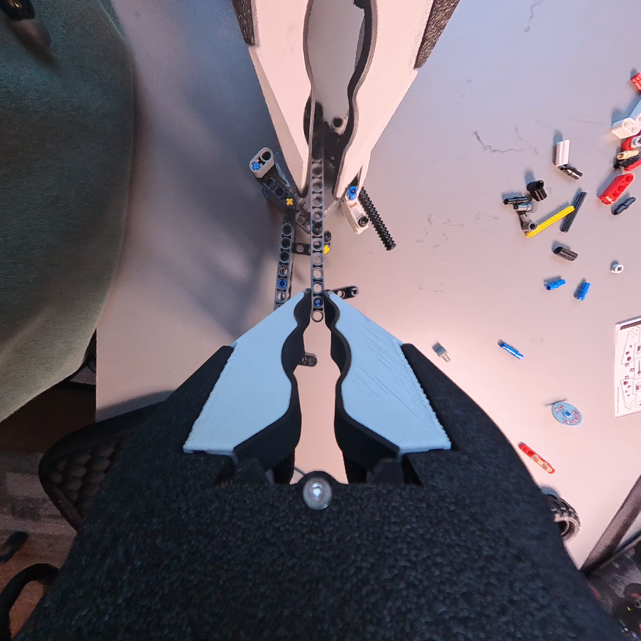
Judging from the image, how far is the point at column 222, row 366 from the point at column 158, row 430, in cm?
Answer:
2.5
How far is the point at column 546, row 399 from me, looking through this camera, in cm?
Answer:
27.0
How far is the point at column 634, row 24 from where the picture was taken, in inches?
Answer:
7.4
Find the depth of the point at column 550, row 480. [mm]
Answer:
300
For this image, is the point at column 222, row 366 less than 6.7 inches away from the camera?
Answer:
Yes.
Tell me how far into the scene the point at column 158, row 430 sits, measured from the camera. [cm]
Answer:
6.7
